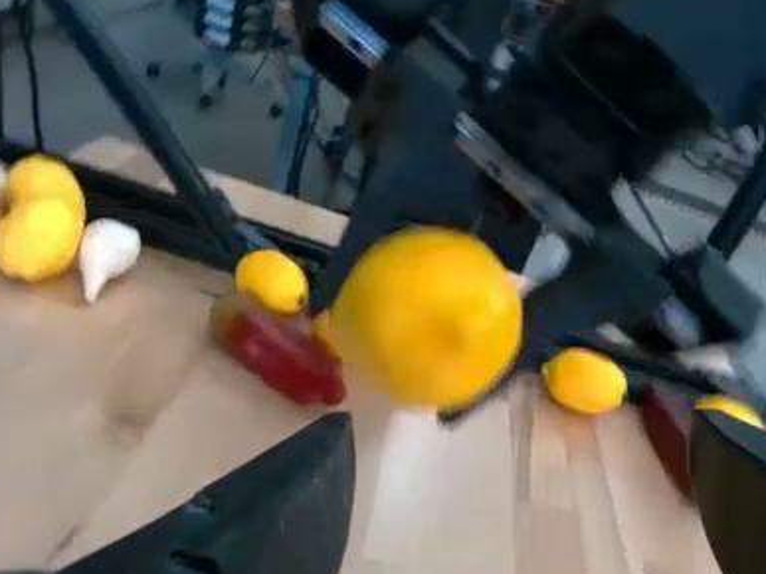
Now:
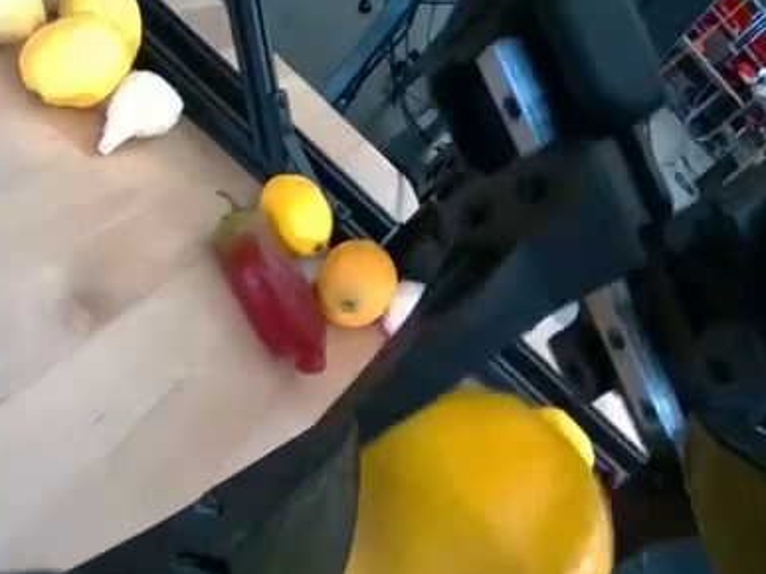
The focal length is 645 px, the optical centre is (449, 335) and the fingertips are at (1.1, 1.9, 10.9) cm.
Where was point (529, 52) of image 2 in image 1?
[345, 3]
